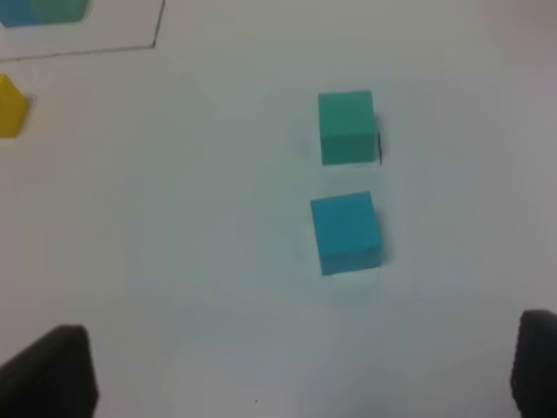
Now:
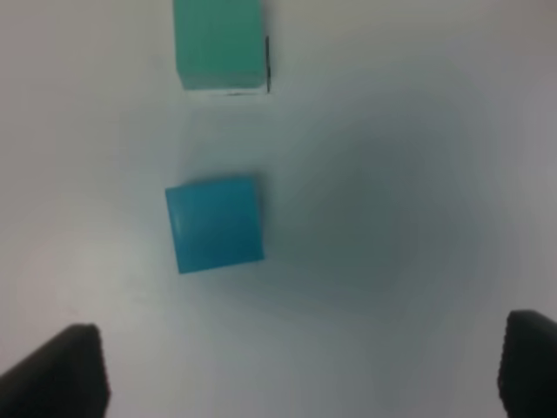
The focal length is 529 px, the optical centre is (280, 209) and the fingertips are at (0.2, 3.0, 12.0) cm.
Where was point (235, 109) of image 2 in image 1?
[357, 174]
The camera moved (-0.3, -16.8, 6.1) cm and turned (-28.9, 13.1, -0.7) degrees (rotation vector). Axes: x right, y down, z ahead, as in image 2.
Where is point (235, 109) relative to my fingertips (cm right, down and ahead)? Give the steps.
Match in image 1: (357, 174)
Lens distortion: small
Corrected for the turn = (357, 174) rotated by (28.9, -13.1, 0.7) degrees = (238, -130)
Disparity in y = -130 − 109 = -239 px
Pixels from centre = -130 − 209 = -339 px
Depth = (focal length × move down − pixels from centre × move ahead) ÷ disparity = (529 × (-16.8) − (-339) × 6.1) ÷ (-239) = (-8887.2 − (-2067.9)) ÷ (-239) = -6819.3 ÷ (-239) = 28.5 cm
Right of the camera = (x − centre x) × depth ÷ focal length = (235 − 280) × 28.5 ÷ 529 = -2.4 cm
Down from the camera = (y − centre y) × depth ÷ focal length = (109 − 209) × 28.5 ÷ 529 = -5.4 cm
From the fingertips = (right, down, depth) − fingertips = (-2.4, -5.4, 28.5) − (0.2, 3.0, 12.0) = (-2.6, -8.4, 16.5) cm
If I closed now, would that point be between the fingertips? no
